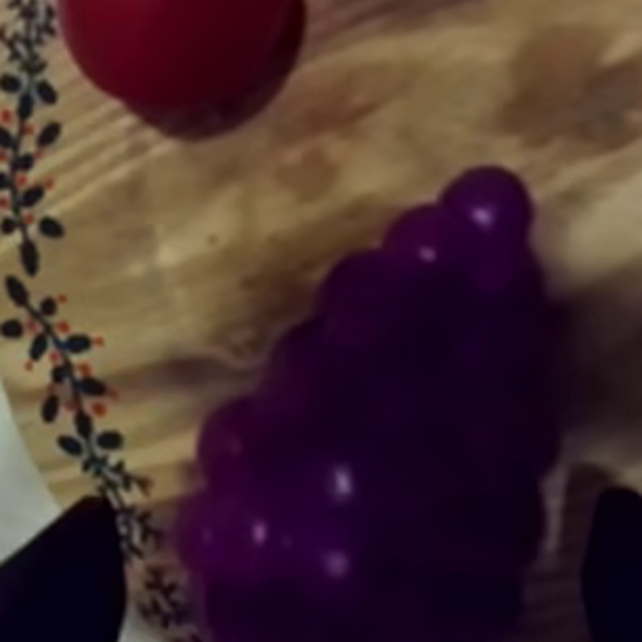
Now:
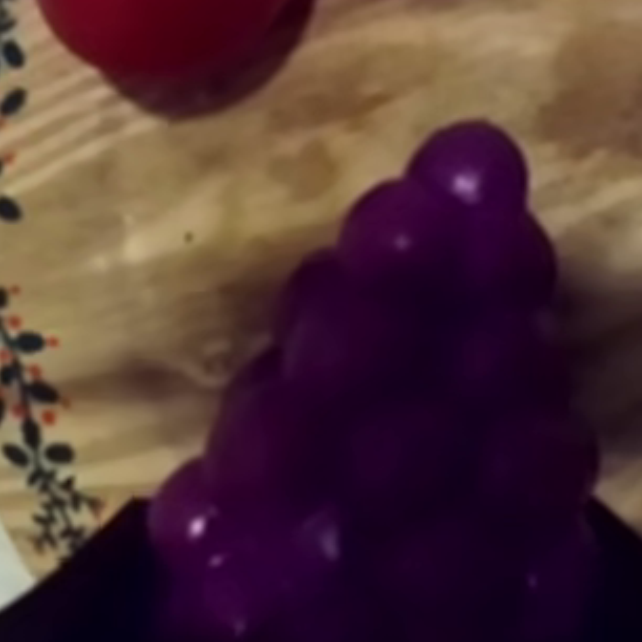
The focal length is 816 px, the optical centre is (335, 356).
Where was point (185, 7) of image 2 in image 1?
[195, 45]
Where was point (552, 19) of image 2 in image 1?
[507, 29]
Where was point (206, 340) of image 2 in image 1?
[234, 330]
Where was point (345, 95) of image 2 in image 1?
[336, 108]
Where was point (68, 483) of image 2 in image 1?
[118, 466]
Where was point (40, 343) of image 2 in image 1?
[88, 343]
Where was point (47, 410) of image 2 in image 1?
[97, 402]
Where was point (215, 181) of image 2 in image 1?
[230, 190]
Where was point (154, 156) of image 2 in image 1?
[176, 172]
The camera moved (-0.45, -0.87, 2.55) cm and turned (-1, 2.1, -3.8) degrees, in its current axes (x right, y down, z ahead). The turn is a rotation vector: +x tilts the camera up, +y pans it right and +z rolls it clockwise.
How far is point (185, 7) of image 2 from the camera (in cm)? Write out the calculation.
Same point in image 1: (195, 45)
Lens distortion: too large to triangulate
Depth ~ 12.3 cm
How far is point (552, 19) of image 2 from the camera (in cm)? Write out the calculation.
Same point in image 1: (507, 29)
Lens distortion: too large to triangulate
Depth ~ 13.9 cm
